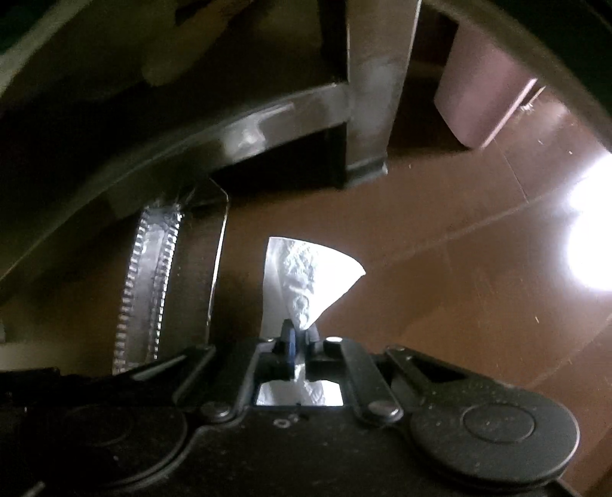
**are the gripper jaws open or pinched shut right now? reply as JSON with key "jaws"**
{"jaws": "pinched shut"}

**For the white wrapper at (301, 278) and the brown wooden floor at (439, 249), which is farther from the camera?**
That's the brown wooden floor.

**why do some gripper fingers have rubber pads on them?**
Rubber pads add friction so the gripper can hold things without squeezing as hard.

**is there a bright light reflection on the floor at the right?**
Yes, there's a bright white reflection on the floor at the right.

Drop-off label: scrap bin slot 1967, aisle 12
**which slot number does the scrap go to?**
The scrap goes to slot 1967.

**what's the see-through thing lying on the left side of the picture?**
clear plastic tray

